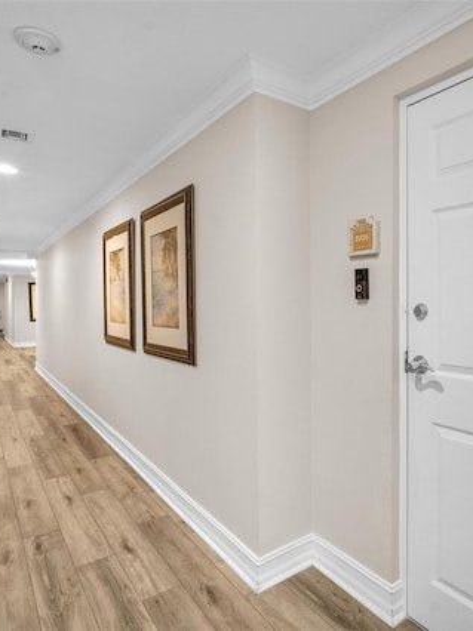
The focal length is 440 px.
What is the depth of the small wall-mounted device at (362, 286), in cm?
184.3
